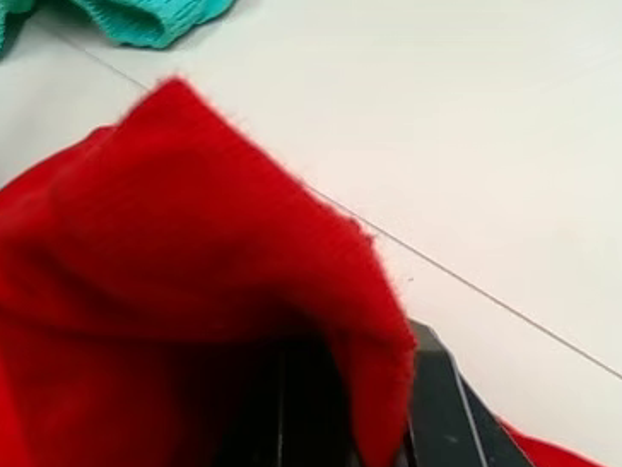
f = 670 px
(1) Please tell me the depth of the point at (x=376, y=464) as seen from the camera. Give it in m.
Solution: About 0.061 m
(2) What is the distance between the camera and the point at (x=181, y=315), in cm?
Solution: About 6.9 cm
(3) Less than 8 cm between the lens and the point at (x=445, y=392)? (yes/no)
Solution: Yes
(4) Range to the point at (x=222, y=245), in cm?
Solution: About 6.1 cm
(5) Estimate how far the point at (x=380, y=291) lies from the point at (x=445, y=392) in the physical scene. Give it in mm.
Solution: About 13 mm
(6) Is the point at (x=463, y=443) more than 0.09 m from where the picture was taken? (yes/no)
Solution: No
